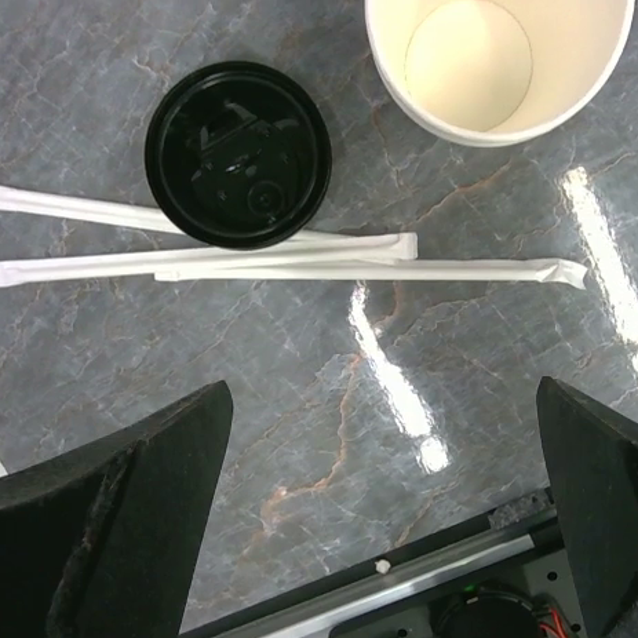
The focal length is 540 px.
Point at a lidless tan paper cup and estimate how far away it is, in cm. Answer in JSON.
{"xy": [498, 62], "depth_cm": 26.2}
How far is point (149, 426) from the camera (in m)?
0.11
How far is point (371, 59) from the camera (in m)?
0.28
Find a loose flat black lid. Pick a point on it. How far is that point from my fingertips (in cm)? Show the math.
Where the fingertips would meet: at (382, 393), depth ≈ 14.9 cm
Loose flat black lid: at (239, 155), depth ≈ 27.4 cm
Forward = object depth - fingertip depth = 27.4 - 14.9 = 12.5 cm
Right of the fingertips ≈ -7.4 cm
Down from the fingertips ≈ -10.5 cm
Total distance = sqrt(forward^2 + right^2 + down^2) = sqrt(12.5^2 + (-7.4)^2 + (-10.5)^2) = 17.9 cm
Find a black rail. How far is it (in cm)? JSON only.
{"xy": [422, 560], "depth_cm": 34.0}
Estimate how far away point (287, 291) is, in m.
0.30
